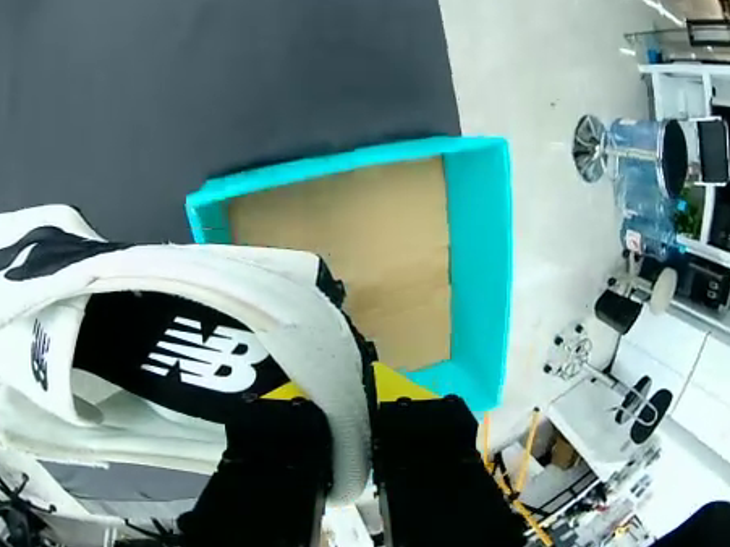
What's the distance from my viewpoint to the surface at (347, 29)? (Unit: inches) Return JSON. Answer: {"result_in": 13.0}
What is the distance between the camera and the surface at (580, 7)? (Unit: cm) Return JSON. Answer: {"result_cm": 117.1}
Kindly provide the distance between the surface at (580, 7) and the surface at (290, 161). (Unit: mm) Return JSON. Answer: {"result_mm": 2035}
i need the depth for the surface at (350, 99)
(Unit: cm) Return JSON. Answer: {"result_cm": 36.5}
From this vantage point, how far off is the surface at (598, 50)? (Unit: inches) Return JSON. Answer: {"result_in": 51.2}
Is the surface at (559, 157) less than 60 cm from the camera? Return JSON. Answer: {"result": false}
